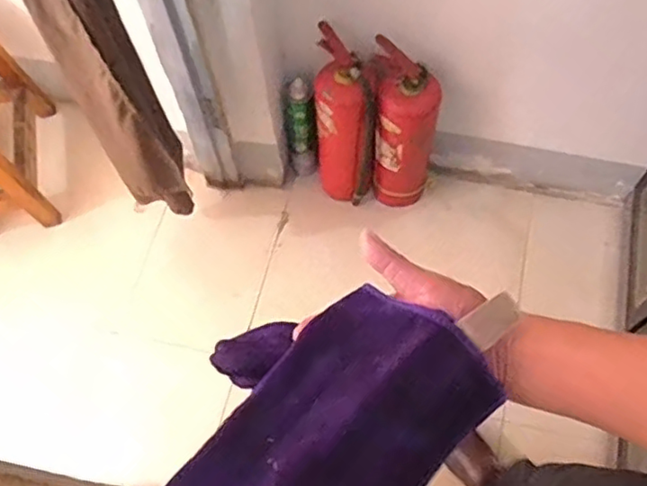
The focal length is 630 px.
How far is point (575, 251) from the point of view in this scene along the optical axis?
1.515m

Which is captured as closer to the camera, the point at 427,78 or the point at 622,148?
the point at 427,78

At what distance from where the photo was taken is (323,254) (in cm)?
139.7

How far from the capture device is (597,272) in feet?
4.935

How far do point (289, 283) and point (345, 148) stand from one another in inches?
13.14

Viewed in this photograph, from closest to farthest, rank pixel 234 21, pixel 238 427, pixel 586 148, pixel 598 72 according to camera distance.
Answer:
pixel 238 427 < pixel 234 21 < pixel 598 72 < pixel 586 148

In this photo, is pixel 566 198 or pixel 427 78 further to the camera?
pixel 566 198

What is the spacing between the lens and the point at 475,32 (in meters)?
1.322

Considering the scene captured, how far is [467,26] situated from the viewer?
1315mm

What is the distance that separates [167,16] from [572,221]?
104.1 cm

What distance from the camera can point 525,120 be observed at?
4.805 ft

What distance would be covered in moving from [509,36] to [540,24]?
6.4 centimetres

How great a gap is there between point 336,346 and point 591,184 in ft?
4.291

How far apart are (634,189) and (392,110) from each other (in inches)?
25.98

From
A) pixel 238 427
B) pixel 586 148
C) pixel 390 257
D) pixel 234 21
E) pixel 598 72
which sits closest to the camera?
pixel 238 427

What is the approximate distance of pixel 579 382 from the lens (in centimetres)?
40.9

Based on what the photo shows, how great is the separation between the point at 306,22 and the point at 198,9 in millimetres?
262

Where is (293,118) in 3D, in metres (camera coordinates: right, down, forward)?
(-0.067, -0.283, 1.446)

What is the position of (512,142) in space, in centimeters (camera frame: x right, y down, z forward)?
(45.2, -23.9, 151.0)

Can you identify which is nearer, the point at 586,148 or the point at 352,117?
the point at 352,117

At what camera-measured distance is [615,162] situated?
1.465 m

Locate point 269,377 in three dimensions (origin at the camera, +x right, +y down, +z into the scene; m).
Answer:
(-0.036, 0.089, 0.408)

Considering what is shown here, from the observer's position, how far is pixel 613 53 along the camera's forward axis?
1.265 metres
